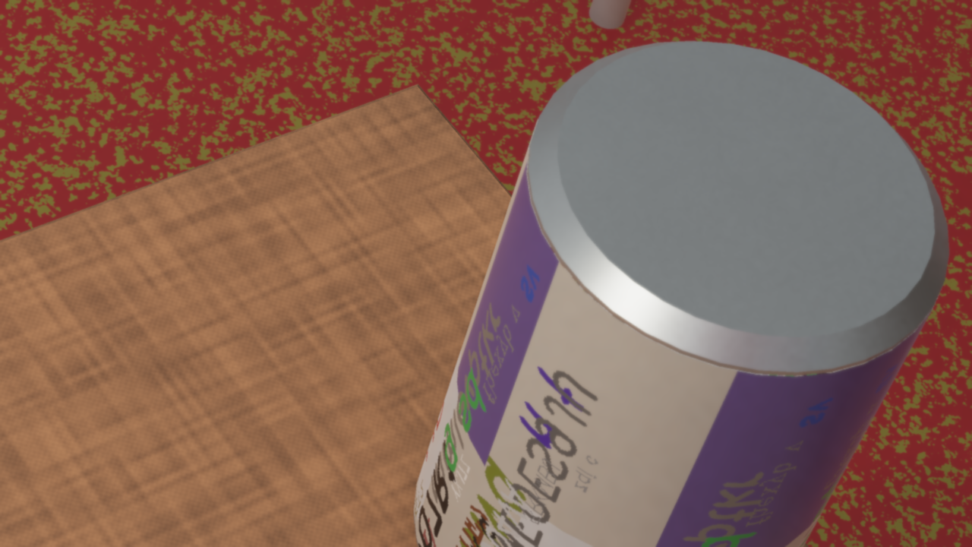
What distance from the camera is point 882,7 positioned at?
2.085 m

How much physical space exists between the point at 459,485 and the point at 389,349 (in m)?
0.068

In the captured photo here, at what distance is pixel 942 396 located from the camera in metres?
1.832

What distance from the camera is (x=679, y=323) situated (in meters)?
0.415

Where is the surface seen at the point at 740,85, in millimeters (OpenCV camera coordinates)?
(44, -33, 451)

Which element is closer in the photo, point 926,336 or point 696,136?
point 696,136

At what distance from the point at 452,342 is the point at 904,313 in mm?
140

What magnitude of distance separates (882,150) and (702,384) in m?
0.059

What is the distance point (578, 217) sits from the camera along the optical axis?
423 mm

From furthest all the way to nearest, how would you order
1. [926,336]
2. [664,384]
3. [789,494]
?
1. [926,336]
2. [789,494]
3. [664,384]

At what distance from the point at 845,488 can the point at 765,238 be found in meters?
1.353

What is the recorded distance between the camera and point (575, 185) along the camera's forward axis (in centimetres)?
42.8

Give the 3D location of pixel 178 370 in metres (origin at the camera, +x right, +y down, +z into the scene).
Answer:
(-0.062, 0.020, 0.525)

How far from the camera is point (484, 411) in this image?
46.1 centimetres

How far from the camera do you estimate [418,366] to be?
53.8 centimetres

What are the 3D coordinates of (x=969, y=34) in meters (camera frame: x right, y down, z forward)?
(0.389, -0.192, 2.086)

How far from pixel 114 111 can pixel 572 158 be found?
1436mm

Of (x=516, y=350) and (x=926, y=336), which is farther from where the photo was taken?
(x=926, y=336)

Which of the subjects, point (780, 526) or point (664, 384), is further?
point (780, 526)

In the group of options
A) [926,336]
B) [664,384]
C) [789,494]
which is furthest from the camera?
[926,336]

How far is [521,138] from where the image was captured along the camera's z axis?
1906 millimetres

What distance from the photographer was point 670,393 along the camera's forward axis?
423 mm

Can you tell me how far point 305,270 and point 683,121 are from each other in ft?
0.428
